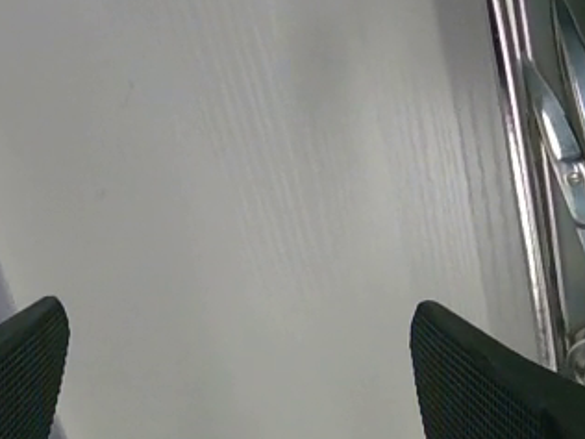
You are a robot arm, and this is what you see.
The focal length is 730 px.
Q: What's the range from the camera to point 572,225?
A: 26cm.
Q: What is the distance between the camera and point 326,87?
A: 27cm.
Q: Tell me the distance from the viewpoint to point 202,302.
A: 33cm.
Q: Which is nearer to the camera, would you say: point 223,317 or point 461,252?
A: Point 461,252.
Q: How far is point 223,317 from point 461,252?
A: 11cm.
